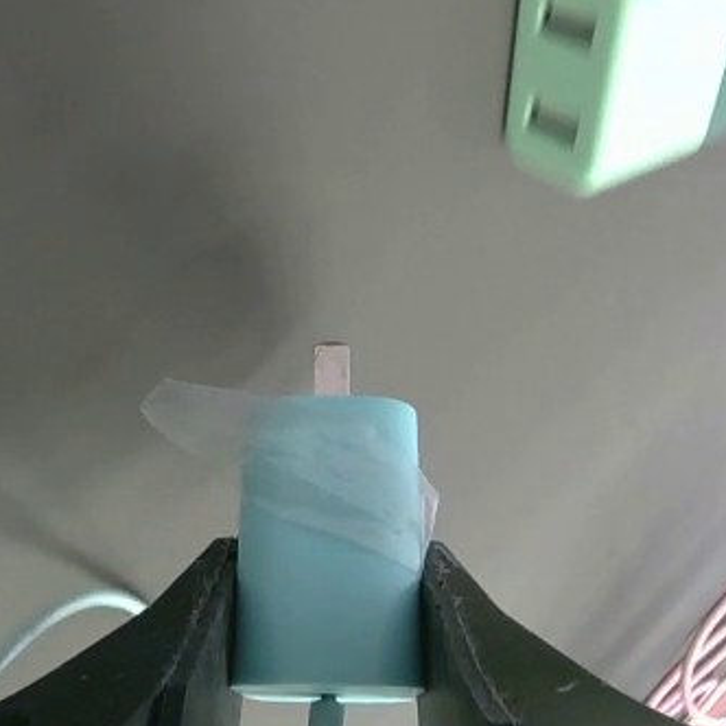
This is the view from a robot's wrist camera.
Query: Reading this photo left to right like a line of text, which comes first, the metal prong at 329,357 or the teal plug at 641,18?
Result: the metal prong
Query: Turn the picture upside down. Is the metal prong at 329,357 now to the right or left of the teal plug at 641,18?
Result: right
